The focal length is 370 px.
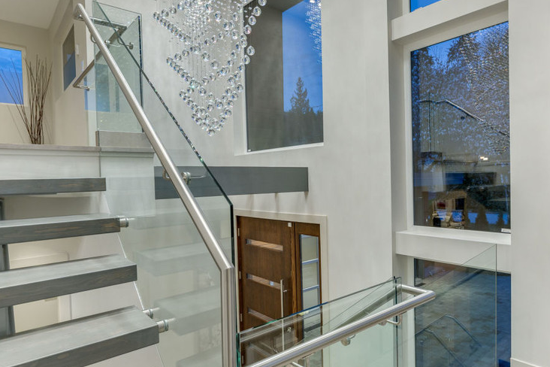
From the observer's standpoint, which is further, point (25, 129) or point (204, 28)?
point (25, 129)

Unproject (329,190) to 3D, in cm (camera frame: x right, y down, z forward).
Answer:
(53, 7, 366)

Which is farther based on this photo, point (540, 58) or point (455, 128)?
point (455, 128)

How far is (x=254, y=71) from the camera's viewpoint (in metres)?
4.80

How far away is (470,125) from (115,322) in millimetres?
2659

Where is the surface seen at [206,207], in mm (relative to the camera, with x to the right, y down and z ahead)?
(-274, 94, 1492)

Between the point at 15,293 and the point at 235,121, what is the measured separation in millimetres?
3765

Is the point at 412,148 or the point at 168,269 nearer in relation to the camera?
the point at 168,269

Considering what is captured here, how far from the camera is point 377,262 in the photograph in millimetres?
3199

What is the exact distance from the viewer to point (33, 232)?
1794 mm

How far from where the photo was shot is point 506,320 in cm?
249

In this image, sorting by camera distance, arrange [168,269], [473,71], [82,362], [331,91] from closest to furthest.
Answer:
[82,362], [168,269], [473,71], [331,91]

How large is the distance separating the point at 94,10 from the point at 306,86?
2.16m

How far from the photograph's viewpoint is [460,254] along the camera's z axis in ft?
8.77

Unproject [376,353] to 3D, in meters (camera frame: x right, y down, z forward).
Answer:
(0.48, 0.80, 1.78)

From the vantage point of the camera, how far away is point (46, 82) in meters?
6.62

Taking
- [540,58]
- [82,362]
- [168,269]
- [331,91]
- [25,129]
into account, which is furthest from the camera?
[25,129]

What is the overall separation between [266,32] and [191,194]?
3.81 m

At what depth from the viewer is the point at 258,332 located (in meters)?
1.35

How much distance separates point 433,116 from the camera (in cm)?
302

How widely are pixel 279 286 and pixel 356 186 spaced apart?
164cm

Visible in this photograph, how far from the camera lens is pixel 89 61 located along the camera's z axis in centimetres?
424

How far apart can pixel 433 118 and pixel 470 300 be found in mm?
1432
